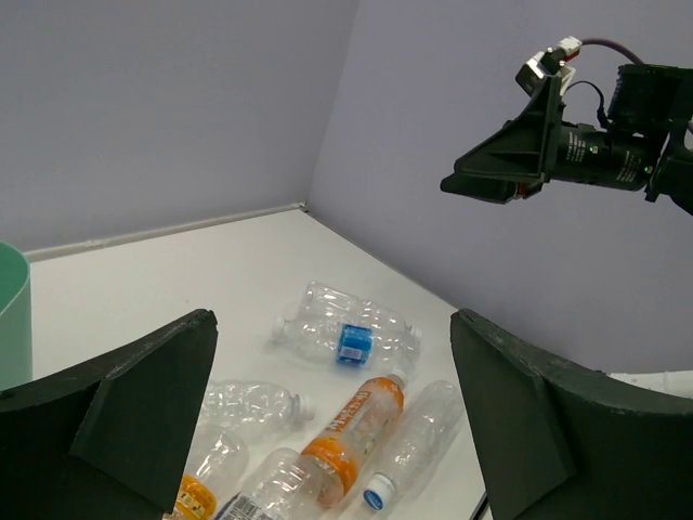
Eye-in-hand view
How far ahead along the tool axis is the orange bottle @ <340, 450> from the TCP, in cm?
Something like 5.0 cm.
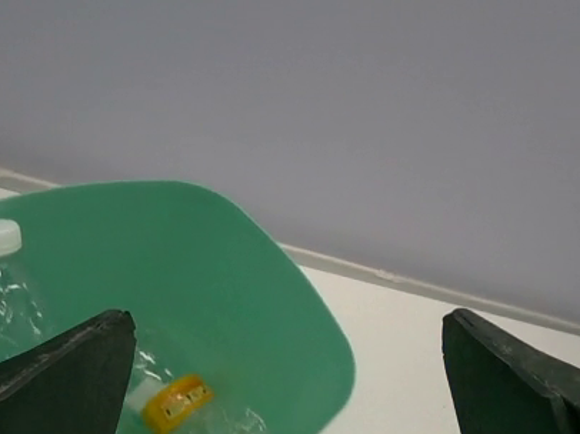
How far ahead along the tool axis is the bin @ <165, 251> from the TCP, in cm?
Something like 18.7 cm.
